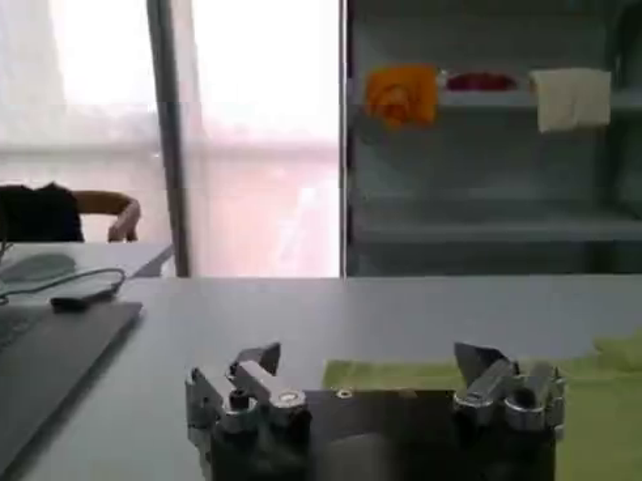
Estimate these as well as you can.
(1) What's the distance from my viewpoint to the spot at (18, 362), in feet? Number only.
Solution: 1.4
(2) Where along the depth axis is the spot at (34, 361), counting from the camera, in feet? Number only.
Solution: 1.4
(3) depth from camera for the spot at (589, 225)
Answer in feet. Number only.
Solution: 4.0
